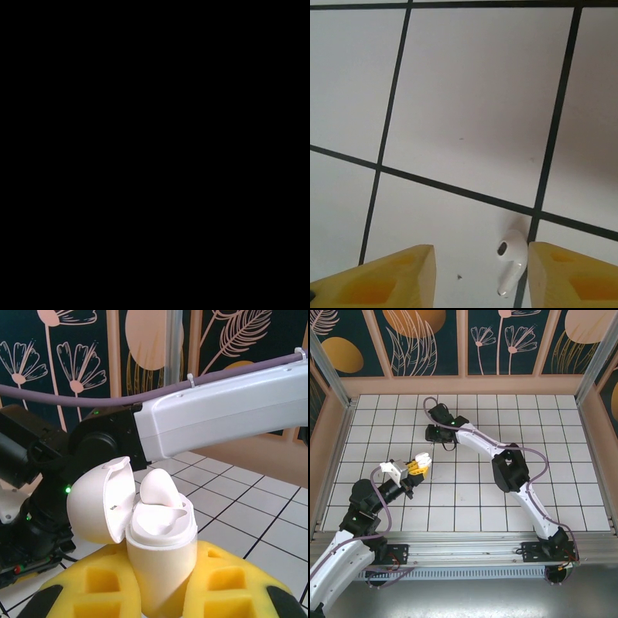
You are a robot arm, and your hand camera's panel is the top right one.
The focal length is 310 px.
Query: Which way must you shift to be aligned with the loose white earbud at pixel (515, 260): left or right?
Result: I'm going with right.
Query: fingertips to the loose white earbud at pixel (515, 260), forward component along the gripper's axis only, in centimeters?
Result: Something like 3.8 centimeters.
